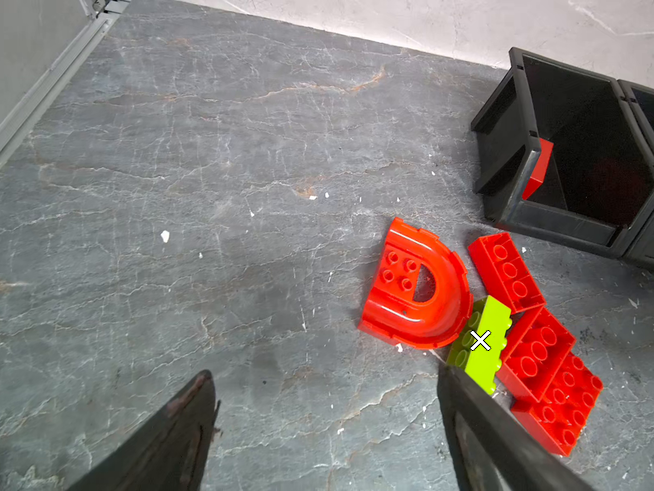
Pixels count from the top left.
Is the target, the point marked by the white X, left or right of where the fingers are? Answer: Right.
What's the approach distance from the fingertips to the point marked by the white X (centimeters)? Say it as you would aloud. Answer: Eight centimetres.
